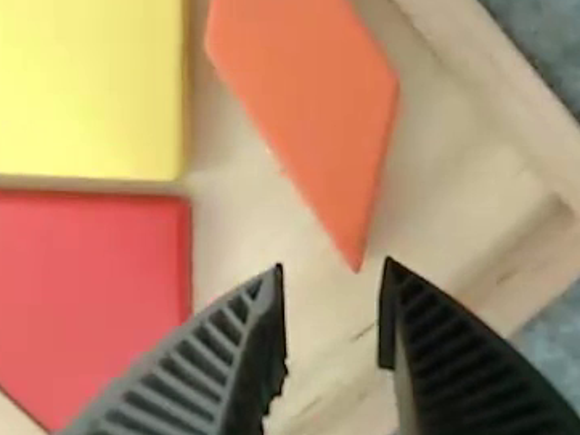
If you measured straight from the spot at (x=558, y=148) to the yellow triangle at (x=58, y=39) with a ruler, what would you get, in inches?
3.4 inches.

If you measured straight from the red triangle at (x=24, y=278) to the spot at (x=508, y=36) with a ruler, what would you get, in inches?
3.8 inches.

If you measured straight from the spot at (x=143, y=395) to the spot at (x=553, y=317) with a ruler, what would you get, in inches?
3.2 inches.

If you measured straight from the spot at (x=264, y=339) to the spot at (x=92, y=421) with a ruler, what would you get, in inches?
1.0 inches.

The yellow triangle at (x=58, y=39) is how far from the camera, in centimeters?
12.3 centimeters.

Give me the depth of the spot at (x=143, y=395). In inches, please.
3.6 inches.

